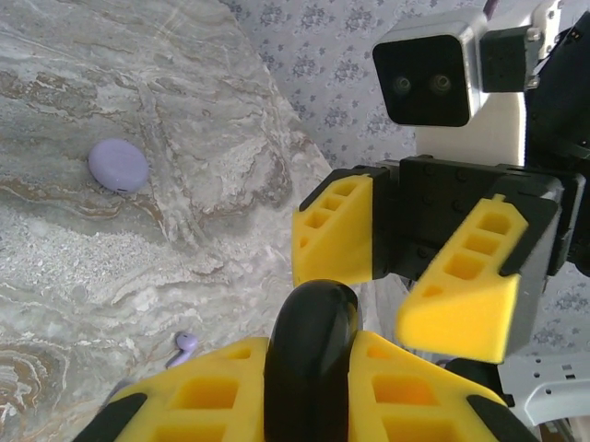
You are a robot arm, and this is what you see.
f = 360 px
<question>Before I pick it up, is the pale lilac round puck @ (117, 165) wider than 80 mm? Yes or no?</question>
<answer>no</answer>
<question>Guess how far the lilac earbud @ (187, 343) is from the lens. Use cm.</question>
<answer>29.7 cm</answer>
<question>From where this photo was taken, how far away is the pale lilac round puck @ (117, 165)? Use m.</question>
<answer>0.306 m</answer>
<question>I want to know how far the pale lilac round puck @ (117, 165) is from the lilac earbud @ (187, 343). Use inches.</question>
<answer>6.3 in</answer>
